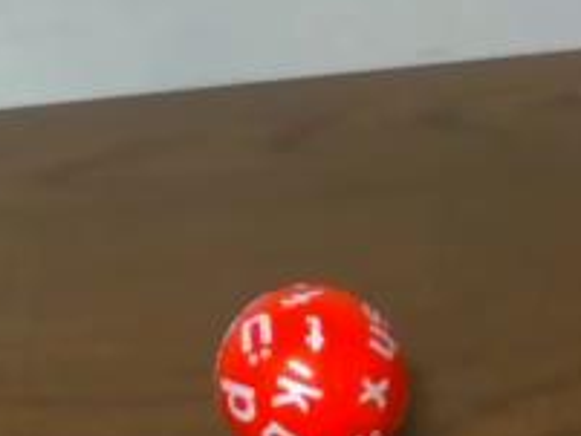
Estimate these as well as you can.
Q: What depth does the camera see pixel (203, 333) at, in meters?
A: 0.394 m.
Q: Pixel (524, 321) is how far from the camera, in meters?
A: 0.383 m.
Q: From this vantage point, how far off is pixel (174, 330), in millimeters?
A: 398 mm.
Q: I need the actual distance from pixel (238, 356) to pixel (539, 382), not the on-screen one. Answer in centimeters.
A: 12.2 cm.
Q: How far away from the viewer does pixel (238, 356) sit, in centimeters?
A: 29.7 cm.
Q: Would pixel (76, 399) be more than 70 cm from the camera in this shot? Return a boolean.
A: False
